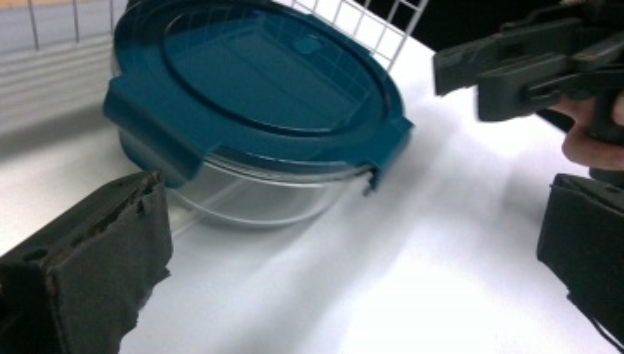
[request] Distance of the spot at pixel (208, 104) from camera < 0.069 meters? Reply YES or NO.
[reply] NO
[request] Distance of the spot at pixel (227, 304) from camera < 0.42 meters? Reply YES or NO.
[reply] YES
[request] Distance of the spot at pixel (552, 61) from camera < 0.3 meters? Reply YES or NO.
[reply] YES
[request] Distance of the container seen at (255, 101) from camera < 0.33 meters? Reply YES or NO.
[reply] YES
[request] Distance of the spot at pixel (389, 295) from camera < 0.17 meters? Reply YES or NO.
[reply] NO
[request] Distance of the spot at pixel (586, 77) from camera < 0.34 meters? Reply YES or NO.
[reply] YES
